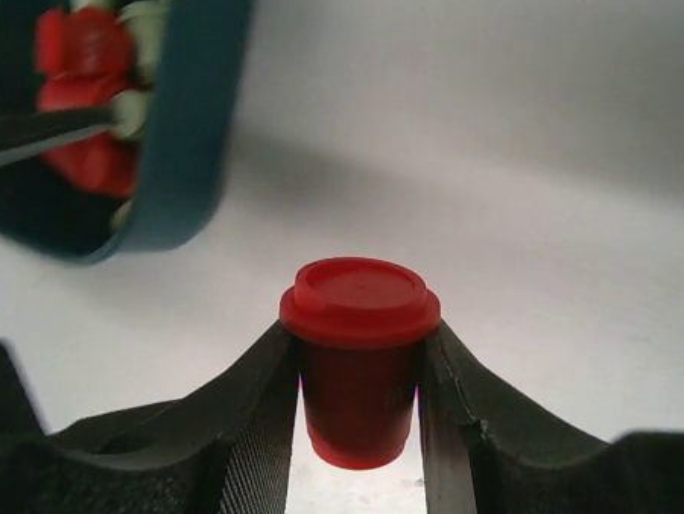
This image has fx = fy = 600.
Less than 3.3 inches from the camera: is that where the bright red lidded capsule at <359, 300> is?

No

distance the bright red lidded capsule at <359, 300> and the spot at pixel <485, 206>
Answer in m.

approx 0.144 meters

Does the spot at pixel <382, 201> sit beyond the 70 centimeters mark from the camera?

No

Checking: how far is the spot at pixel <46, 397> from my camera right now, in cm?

It's roughly 42.7 centimeters from the lens.

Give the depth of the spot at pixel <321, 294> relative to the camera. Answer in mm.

The spot at pixel <321, 294> sits about 134 millimeters away.

